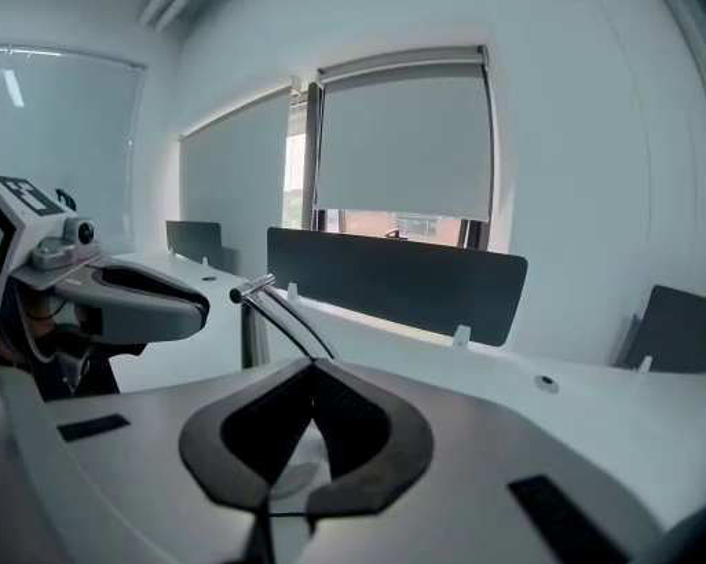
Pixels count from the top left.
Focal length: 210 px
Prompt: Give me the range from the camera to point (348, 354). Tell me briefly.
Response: Approximately 48.7 cm.

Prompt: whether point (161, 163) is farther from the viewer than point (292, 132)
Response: yes

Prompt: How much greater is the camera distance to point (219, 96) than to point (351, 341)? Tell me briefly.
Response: 22.7 cm.

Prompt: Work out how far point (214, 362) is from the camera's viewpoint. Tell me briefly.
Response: 37.9 cm.

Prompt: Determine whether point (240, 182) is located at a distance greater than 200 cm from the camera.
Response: no

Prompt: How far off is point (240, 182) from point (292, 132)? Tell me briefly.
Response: Straight line: 40.0 cm.

